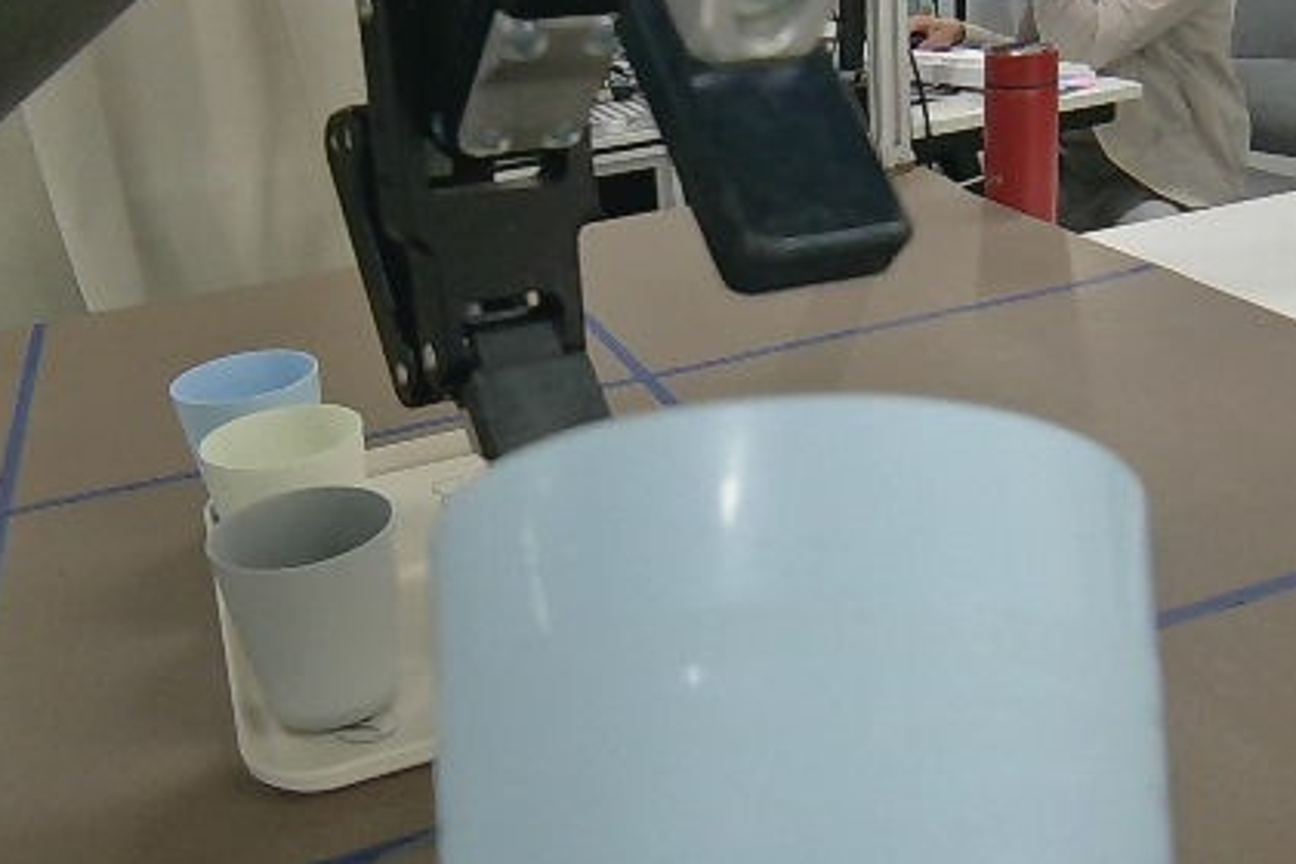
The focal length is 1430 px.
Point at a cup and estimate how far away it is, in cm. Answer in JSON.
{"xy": [803, 776], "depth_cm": 10.4}
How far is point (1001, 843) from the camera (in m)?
0.106
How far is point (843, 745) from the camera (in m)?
0.105
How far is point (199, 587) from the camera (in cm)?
72.5
